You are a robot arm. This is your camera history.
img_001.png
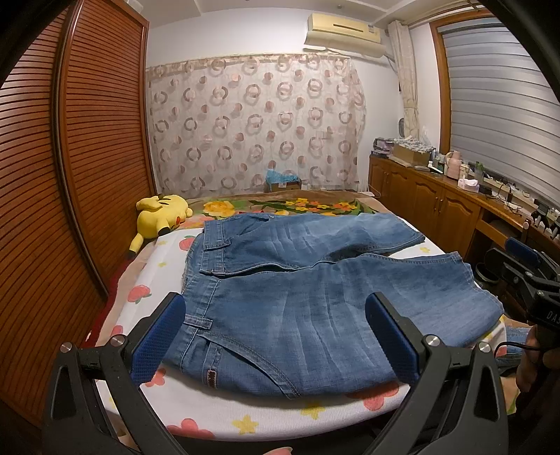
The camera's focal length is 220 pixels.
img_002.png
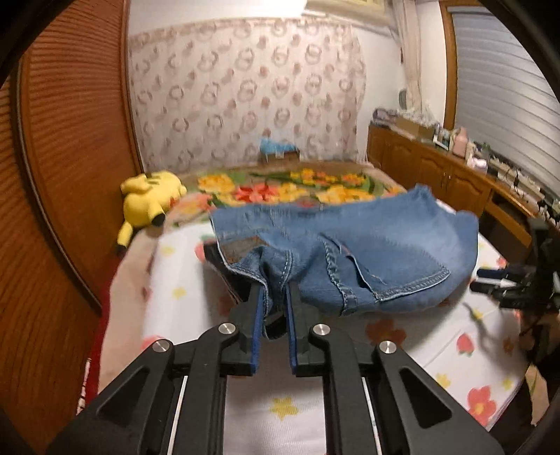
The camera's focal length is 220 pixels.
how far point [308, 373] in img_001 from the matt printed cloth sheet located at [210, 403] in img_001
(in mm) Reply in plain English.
They're about 105 mm apart.
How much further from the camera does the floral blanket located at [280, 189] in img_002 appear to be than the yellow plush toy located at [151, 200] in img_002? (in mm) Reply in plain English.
Roughly 347 mm farther from the camera.
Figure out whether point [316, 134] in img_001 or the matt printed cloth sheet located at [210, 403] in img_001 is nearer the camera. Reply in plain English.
It's the matt printed cloth sheet located at [210, 403] in img_001.
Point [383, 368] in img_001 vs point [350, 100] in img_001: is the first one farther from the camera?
no
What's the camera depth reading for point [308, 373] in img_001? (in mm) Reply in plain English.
Close to 176 mm.
